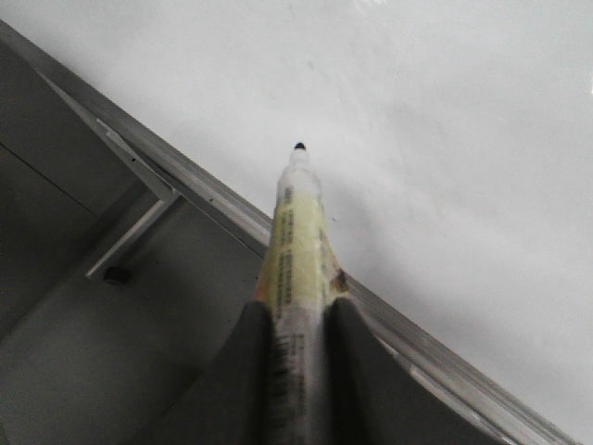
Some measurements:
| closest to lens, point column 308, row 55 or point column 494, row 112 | Point column 494, row 112 |
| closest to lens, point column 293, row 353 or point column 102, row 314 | Point column 293, row 353 |
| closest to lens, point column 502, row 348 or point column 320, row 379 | Point column 320, row 379 |
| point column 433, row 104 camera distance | 8 inches |
